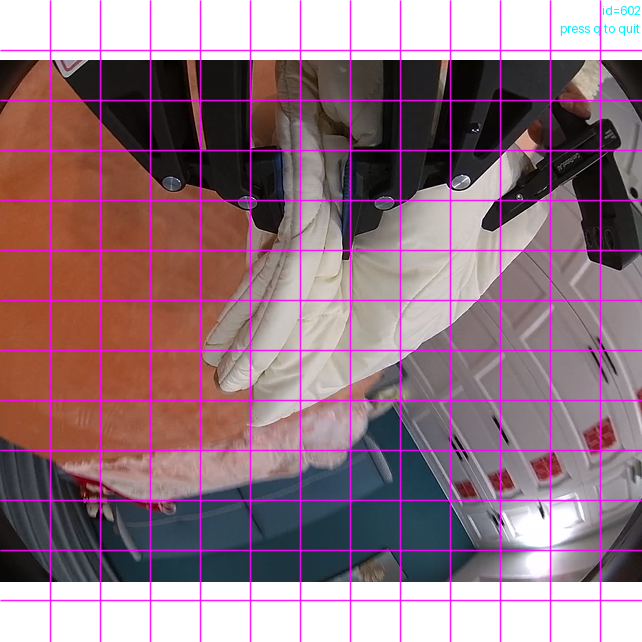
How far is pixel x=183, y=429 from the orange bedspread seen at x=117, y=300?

23.6 inches

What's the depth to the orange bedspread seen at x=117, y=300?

9.3 inches

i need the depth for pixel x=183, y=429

26.2 inches

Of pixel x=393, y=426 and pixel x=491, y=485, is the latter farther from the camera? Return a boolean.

False

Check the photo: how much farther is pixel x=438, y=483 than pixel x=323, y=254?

60.1 inches

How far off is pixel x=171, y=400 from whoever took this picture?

19.4 inches

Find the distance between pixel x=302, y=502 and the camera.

50.3 inches

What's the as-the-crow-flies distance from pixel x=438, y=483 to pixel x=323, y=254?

90.6 inches

